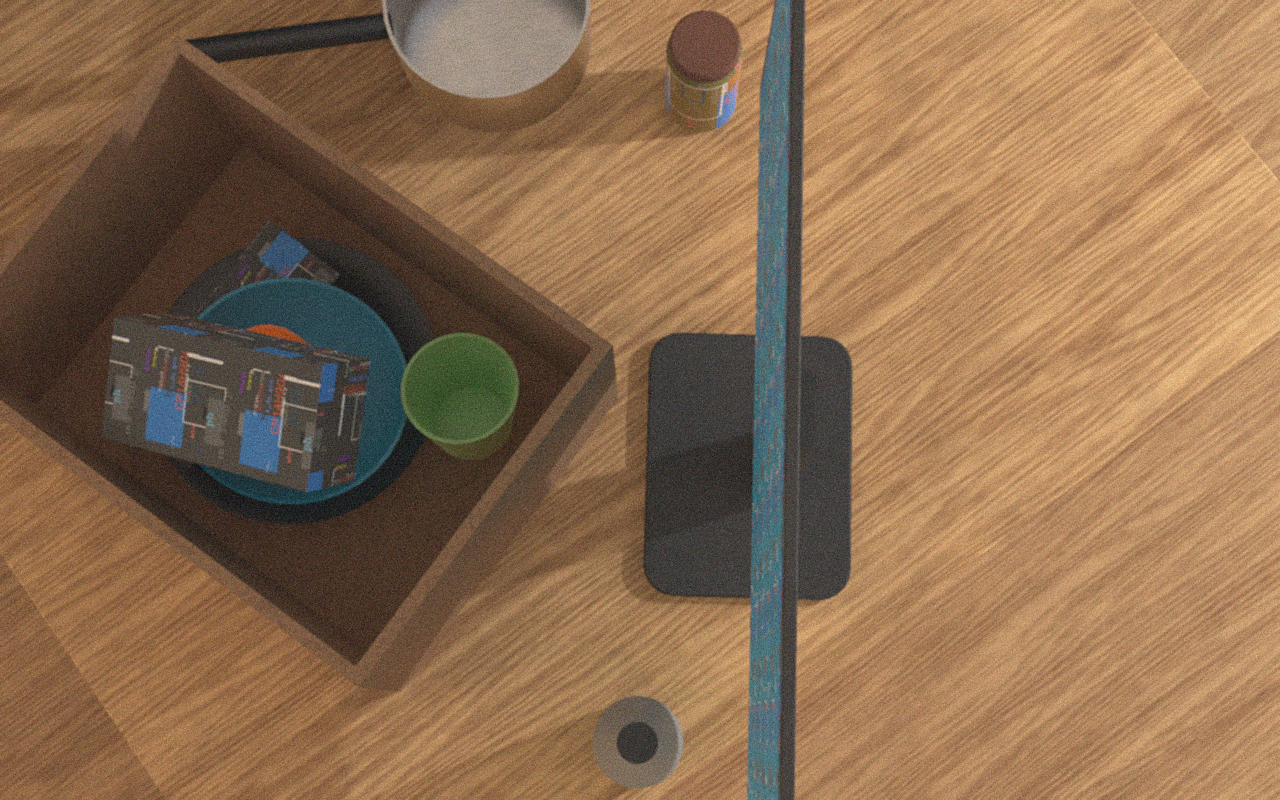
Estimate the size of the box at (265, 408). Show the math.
Actual size ≈ 18.9 cm
Edge pixels: (108, 372), (360, 430)
Size in pixels = √((360 - 108)² + (430 - 372)²) = 259 px
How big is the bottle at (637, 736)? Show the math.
Actual size ≈ 6.6 cm
Edge pixels: (637, 696), (637, 787)
Size in pixels = 787 - 696 = 91 px
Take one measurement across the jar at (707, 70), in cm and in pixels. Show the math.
Actual size ≈ 5.9 cm
Edge pixels: (666, 69), (740, 72)
Size in pixels = √((740 - 666)² + (72 - 69)²) = 74 px
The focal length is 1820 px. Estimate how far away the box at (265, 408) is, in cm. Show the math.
Depth = focal length × actual size / size in pixels = 1820 × 18.9 / 259 = 132.8 cm
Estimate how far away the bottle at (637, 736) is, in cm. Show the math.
Depth = focal length × actual size / size in pixels = 1820 × 6.6 / 91 = 132.0 cm
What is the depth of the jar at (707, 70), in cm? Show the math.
Depth = focal length × actual size / size in pixels = 1820 × 5.9 / 74 = 145.1 cm
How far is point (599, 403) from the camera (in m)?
1.438
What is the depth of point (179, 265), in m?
1.541
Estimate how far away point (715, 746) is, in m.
1.472
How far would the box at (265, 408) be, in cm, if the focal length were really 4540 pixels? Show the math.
Depth = focal length × actual size / size in pixels = 4540 × 18.9 / 259 = 331.3 cm
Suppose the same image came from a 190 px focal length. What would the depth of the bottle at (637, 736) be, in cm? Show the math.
Depth = focal length × actual size / size in pixels = 190 × 6.6 / 91 = 13.8 cm
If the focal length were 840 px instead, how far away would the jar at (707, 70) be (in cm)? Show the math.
Depth = focal length × actual size / size in pixels = 840 × 5.9 / 74 = 67.0 cm
